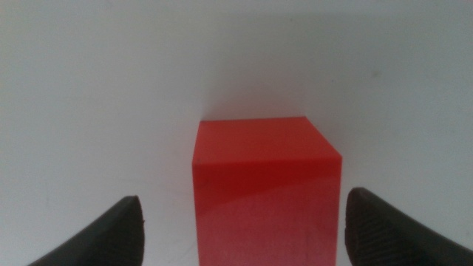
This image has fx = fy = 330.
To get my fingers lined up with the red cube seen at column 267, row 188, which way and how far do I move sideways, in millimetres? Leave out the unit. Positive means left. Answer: -7
